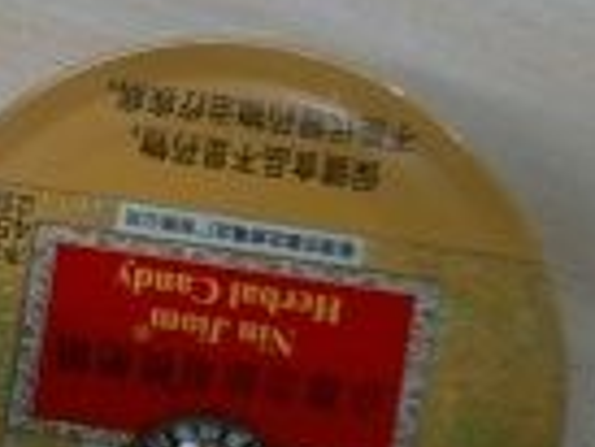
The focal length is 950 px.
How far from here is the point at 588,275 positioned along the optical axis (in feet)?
0.408

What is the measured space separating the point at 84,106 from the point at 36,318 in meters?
0.022

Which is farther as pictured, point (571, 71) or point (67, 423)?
point (571, 71)

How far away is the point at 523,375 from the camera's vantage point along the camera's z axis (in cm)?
10.2

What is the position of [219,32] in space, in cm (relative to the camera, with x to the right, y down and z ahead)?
(-1.0, -2.4, 11.7)

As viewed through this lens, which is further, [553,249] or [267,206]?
[553,249]

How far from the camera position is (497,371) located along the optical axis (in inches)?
3.98

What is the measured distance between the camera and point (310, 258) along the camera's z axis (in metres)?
0.097

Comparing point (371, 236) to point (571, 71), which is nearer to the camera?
point (371, 236)

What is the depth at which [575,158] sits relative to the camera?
0.124 m

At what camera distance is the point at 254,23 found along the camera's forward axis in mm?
118

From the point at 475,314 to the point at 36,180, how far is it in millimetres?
47

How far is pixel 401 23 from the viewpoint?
120mm

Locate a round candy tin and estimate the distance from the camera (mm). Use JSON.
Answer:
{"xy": [219, 375], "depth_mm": 96}

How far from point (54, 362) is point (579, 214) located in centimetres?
6.8

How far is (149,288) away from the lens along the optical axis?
0.094 meters

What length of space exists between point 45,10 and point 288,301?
0.160 ft

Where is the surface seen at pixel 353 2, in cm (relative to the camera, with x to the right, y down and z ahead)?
(0.6, -2.7, 11.9)
